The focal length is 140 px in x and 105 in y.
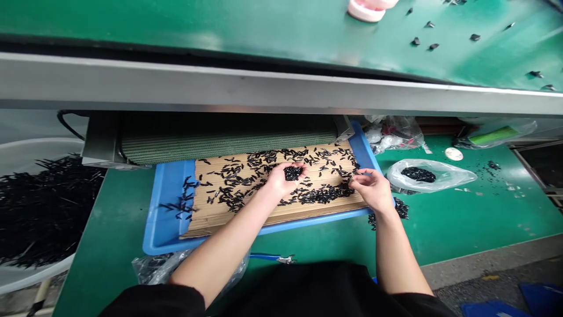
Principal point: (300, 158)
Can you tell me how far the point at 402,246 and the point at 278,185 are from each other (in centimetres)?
29.4

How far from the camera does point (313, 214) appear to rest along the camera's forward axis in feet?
1.154

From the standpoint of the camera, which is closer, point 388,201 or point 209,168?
point 388,201

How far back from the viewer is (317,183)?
428 millimetres

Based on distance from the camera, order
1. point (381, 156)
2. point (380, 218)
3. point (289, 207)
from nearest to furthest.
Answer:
point (380, 218) < point (289, 207) < point (381, 156)

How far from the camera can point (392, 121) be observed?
0.511 meters

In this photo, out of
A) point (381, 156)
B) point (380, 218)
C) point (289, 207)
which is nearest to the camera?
point (380, 218)

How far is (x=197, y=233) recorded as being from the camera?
306mm

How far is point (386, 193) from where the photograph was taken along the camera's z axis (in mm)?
320

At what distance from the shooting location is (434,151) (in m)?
0.592

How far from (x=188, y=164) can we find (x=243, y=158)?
14.9cm

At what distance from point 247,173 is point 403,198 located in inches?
20.33

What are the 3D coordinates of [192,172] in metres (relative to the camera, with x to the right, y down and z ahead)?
(-0.299, 0.053, 0.392)

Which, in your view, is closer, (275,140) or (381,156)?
(275,140)

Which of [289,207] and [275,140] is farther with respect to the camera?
[289,207]

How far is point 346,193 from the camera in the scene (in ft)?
1.403

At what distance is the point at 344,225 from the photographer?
40.9cm

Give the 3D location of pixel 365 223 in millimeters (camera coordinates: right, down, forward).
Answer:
(193, 255, 415)

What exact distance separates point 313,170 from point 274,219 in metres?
0.204

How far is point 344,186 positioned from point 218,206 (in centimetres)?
35.8

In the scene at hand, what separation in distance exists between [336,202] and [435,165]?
0.337m

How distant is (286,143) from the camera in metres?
0.327

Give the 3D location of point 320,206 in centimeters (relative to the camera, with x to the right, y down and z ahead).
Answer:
(5.6, 17.8, 38.9)
